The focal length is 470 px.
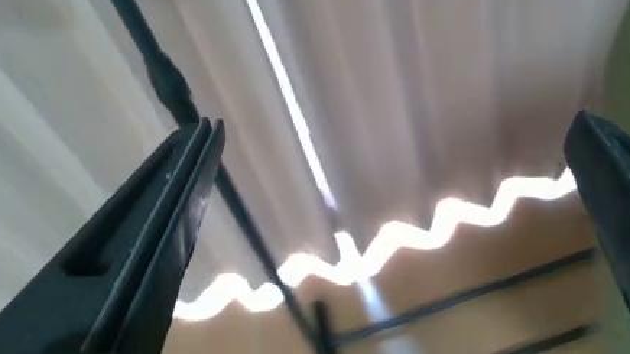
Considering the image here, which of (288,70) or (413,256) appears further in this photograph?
(413,256)

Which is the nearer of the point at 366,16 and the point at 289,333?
the point at 366,16

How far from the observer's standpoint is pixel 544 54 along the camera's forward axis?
2.852 feet

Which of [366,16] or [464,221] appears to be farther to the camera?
[464,221]

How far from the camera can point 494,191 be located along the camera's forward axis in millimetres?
1128

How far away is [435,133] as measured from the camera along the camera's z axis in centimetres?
98.3

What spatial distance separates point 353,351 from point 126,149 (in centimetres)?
66.8

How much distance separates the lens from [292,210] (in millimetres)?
1090

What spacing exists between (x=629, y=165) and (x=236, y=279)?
47.21 inches

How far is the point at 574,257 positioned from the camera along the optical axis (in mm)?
1104

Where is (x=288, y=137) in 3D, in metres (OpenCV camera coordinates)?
(-0.053, -0.080, 0.950)

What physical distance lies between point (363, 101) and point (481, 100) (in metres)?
0.250

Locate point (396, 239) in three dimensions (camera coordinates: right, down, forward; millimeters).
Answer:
(209, 158, 1201)

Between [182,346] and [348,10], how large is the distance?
944 mm

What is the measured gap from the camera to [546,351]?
986 millimetres

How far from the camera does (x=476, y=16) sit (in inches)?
31.79

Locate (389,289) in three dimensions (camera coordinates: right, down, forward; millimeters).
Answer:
(189, 283, 1191)

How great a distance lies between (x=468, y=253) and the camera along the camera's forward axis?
3.914ft

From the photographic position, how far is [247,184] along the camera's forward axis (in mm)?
1021

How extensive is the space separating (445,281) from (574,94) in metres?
0.535

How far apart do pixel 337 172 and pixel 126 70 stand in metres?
0.461
